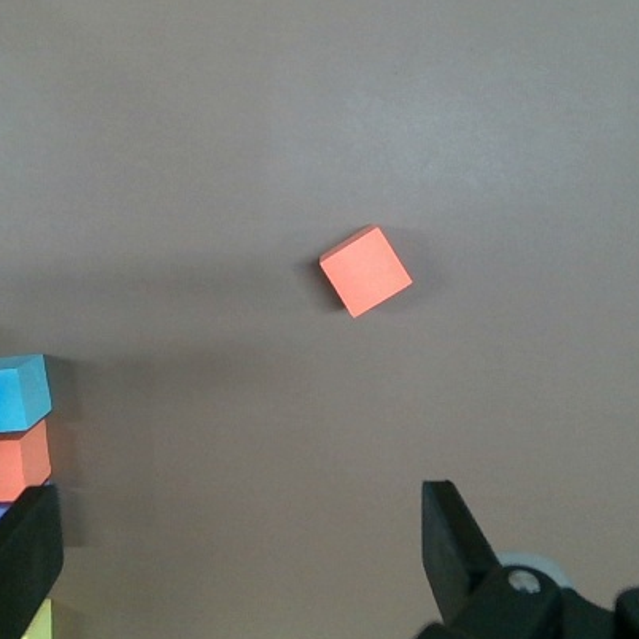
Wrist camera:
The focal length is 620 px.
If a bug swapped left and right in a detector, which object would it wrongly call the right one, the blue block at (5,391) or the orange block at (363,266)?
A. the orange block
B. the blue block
B.
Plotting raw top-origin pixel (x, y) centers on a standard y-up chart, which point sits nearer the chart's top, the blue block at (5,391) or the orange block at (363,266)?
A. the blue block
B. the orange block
A.
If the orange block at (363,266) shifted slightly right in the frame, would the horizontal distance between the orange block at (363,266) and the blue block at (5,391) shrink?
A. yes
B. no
B.
